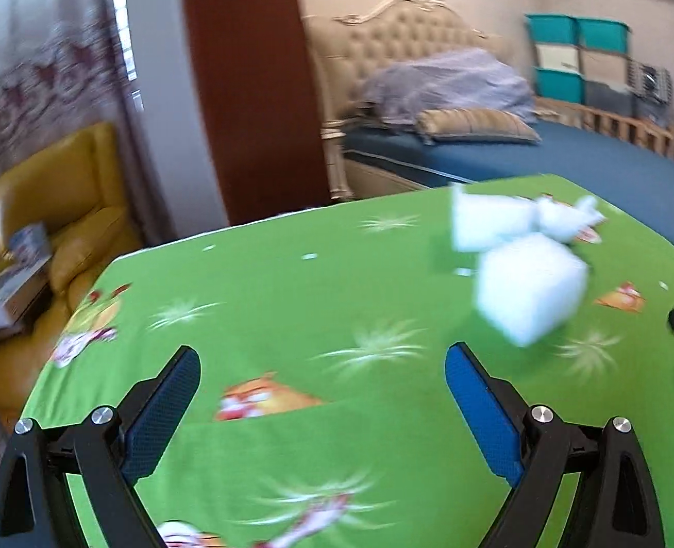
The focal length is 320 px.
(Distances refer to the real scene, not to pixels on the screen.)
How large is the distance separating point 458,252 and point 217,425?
0.28 meters

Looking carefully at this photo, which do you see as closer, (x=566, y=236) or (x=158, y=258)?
(x=566, y=236)

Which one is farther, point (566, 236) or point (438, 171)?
point (438, 171)

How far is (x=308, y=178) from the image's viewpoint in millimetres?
751

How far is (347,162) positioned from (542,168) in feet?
4.00

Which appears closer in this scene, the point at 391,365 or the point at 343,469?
the point at 343,469

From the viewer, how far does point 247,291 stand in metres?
0.32

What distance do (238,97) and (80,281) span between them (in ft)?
2.28

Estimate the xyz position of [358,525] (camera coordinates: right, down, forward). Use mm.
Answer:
(13, 131, 127)

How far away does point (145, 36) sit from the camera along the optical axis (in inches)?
35.89

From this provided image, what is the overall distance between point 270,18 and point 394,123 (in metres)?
1.09

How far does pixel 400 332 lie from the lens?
0.785ft

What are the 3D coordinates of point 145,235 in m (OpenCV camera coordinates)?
(-1.071, -0.209, 1.534)

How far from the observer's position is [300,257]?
354 millimetres

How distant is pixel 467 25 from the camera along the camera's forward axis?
73.84 inches

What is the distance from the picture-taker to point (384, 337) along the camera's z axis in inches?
9.39

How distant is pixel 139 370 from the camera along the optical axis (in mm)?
234

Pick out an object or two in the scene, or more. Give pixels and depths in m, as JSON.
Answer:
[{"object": "green desk", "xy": [322, 315], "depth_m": 0.270}]
